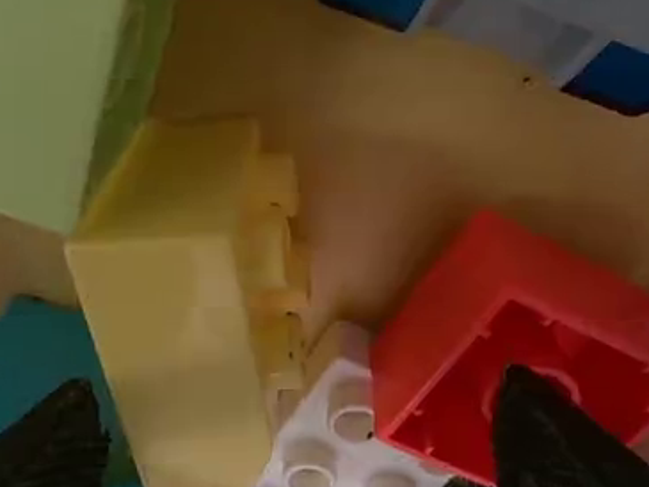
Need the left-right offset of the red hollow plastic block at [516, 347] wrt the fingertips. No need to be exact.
right 3cm
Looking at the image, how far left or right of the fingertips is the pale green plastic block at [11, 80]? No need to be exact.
left 3cm
